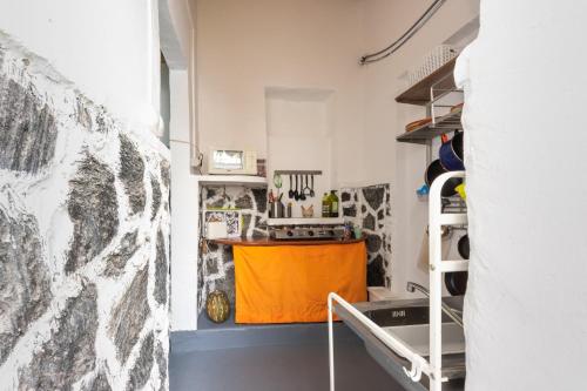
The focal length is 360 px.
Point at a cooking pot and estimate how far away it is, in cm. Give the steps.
Pixel: (452, 153)
Endpoints: (450, 170), (454, 133)
Size in pixels = √((454 − 450)² + (170 − 133)²) = 37 px
Actual size ≈ 16.7 cm
Distance from the camera = focal length × actual size / size in pixels = 360 × 16.7 / 37 = 162.5 cm
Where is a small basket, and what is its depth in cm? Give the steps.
Pixel: (431, 63)
Endpoints: (407, 82), (451, 47)
Size in pixels = √((451 − 407)² + (82 − 47)²) = 56 px
Actual size ≈ 26.9 cm
Distance from the camera = focal length × actual size / size in pixels = 360 × 26.9 / 56 = 172.9 cm
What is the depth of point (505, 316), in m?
0.873
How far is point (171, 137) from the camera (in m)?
2.246
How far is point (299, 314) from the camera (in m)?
2.410
